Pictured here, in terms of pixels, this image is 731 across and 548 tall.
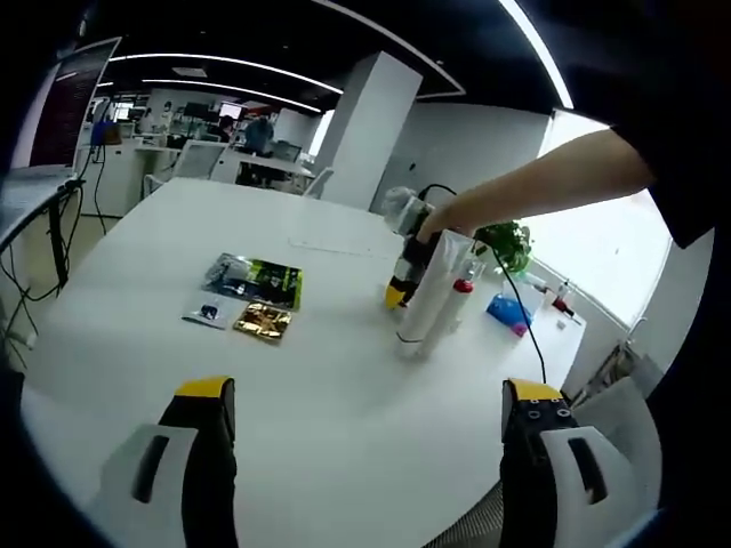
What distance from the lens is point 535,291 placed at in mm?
552

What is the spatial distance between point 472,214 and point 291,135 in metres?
6.267

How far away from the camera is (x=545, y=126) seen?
6.005 ft

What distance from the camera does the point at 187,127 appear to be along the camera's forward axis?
3.041 meters

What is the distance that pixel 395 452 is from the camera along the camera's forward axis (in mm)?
191

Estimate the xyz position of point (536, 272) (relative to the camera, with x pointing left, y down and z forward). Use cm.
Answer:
(-166.4, -1.6, 201.4)

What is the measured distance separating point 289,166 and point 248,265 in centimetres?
263.1

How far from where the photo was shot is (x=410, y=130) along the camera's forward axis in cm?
355.7

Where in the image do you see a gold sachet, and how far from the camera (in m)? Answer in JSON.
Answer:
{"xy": [264, 323], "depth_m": 0.288}

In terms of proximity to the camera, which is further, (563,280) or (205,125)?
(205,125)

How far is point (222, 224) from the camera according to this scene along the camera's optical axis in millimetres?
497

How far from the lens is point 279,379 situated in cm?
22.5

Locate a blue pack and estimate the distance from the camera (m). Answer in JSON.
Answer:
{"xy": [506, 311], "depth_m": 0.574}

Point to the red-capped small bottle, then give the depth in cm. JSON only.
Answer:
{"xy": [463, 285], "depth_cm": 30.6}

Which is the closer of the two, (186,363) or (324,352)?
(186,363)

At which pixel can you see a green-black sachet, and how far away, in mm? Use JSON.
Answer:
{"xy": [257, 277], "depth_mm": 366}

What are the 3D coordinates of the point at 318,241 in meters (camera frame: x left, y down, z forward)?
(0.138, -0.086, 0.625)

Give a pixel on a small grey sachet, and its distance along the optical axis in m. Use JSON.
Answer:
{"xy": [207, 312], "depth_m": 0.256}

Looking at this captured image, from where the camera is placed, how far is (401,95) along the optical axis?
8.227 feet

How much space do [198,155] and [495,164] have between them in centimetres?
299.6

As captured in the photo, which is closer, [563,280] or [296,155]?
[563,280]

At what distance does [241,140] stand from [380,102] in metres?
2.446
